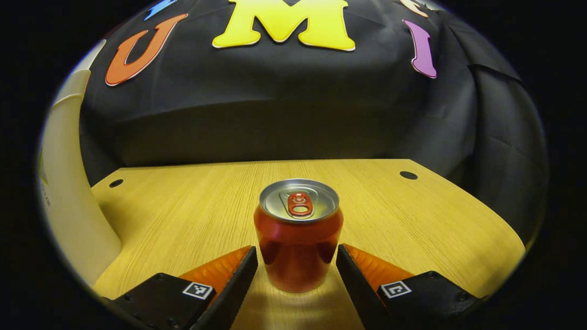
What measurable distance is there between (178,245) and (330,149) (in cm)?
42.0

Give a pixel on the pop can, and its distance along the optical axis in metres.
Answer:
(298, 236), 0.095 metres

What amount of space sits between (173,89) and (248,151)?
0.955 feet

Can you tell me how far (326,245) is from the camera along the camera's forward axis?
0.103 m

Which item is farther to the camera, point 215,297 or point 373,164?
point 373,164

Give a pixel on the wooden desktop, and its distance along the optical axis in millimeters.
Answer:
(414, 216), 228 millimeters

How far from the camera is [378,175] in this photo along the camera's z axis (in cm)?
37.7

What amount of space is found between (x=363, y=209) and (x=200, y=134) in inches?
16.52

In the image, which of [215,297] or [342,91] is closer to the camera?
[215,297]

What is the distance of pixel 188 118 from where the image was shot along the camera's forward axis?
0.359 meters

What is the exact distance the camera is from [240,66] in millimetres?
328

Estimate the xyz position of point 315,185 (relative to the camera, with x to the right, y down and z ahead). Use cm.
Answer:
(1.6, 1.8, 12.8)

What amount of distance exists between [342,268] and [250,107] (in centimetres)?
39.2

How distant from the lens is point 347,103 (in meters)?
0.397

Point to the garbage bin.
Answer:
[69, 196]

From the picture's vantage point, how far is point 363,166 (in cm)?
43.4

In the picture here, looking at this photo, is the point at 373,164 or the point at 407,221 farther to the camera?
the point at 373,164

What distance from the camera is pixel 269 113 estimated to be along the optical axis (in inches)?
15.55

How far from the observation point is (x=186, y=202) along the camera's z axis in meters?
0.273

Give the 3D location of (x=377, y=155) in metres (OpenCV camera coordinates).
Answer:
(0.259, -0.037, 0.486)
